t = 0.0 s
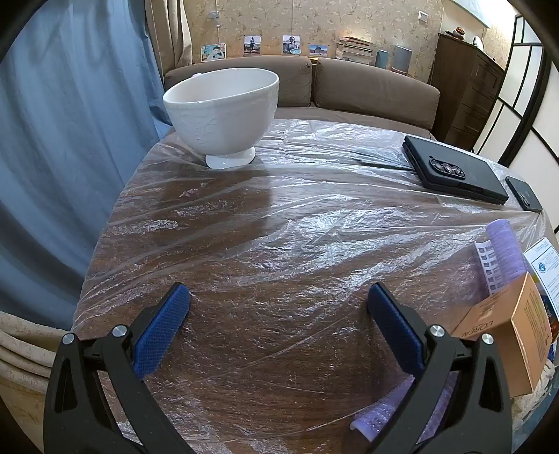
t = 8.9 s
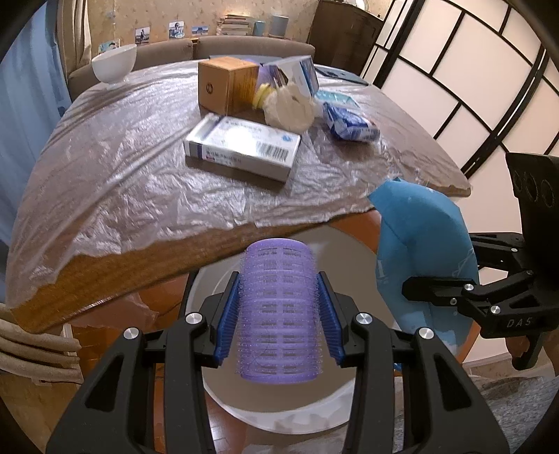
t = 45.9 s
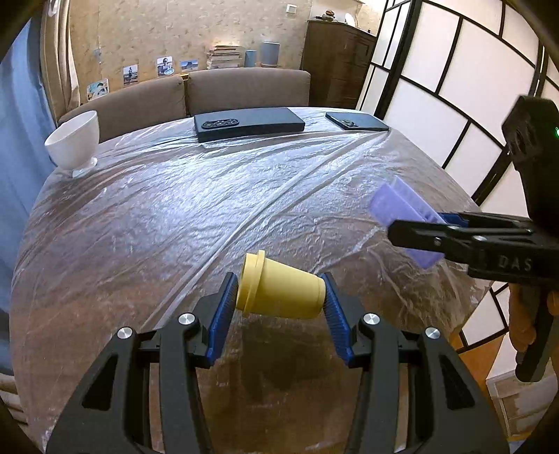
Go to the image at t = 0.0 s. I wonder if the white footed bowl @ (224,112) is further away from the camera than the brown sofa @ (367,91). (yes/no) No.
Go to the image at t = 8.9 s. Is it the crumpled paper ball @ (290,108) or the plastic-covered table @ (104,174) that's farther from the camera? The crumpled paper ball.
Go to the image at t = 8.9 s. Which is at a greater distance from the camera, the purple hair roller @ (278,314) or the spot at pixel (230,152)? The spot at pixel (230,152).
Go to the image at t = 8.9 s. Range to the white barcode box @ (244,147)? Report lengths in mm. 164 millimeters.
